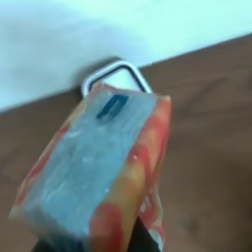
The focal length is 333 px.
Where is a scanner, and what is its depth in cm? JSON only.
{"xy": [116, 76], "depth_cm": 47.0}
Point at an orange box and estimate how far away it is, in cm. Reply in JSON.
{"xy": [97, 172], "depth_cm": 7.7}
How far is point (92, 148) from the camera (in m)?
0.083
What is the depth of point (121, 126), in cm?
8.7
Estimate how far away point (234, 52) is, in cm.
58.4
